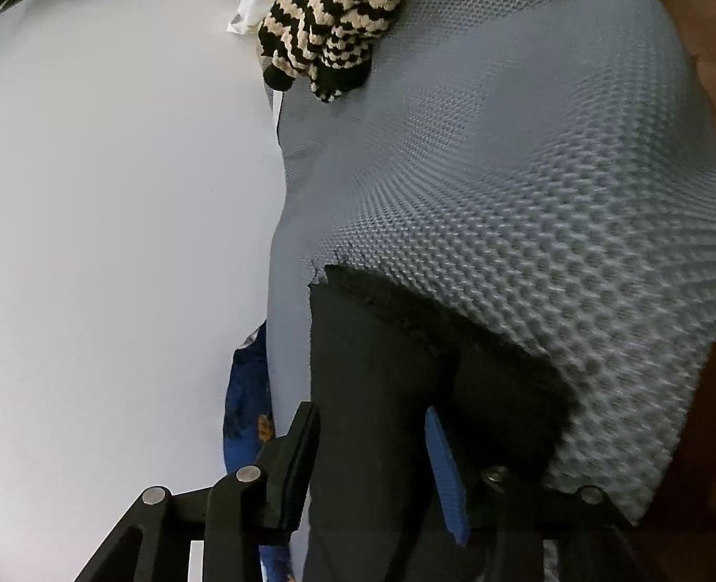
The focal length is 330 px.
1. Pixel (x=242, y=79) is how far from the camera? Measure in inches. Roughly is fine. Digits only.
22
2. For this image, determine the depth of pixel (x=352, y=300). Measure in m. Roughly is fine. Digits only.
0.19
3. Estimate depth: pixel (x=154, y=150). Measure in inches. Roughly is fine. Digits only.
21
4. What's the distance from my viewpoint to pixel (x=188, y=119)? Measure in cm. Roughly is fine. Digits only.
53
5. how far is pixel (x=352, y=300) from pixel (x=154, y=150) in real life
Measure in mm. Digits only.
602
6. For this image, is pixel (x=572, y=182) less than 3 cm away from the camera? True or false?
False.
